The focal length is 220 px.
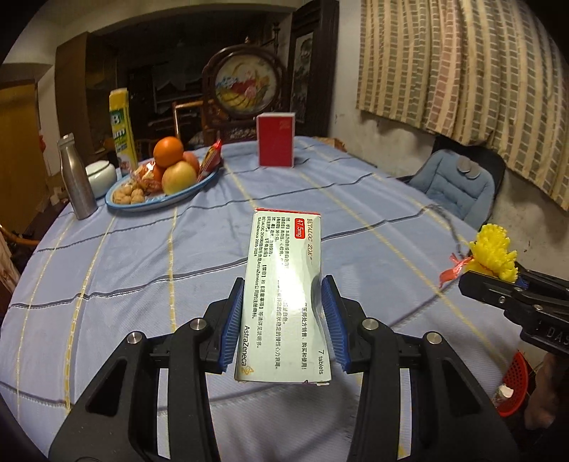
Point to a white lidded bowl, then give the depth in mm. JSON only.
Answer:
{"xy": [101, 174], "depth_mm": 432}

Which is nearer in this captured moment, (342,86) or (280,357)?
(280,357)

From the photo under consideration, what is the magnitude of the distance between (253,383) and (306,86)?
1.996m

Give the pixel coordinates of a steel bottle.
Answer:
(75, 178)

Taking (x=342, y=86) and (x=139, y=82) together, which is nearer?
(x=342, y=86)

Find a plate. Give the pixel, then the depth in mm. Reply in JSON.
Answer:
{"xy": [117, 204], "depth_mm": 371}

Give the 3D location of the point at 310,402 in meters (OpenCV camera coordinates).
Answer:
(0.021, 0.145, 0.138)

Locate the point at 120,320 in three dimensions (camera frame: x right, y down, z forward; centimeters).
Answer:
(-19.3, 10.9, 18.6)

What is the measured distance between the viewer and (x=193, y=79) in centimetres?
369.4

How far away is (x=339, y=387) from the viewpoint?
14.8 cm

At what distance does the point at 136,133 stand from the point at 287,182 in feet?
11.559

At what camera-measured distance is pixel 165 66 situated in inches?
127.18

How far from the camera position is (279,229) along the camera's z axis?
0.134 metres

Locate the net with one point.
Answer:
(493, 252)

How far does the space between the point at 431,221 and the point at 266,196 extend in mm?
338

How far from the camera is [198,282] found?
0.817 ft

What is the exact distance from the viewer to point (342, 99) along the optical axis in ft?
5.115

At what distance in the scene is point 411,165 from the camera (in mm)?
1150

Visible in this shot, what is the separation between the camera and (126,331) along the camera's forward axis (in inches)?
6.93

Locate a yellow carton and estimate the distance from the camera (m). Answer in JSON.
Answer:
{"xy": [123, 128], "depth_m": 0.460}

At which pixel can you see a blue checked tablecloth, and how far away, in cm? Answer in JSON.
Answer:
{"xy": [356, 220], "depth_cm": 36.6}

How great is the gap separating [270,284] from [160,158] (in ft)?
1.410
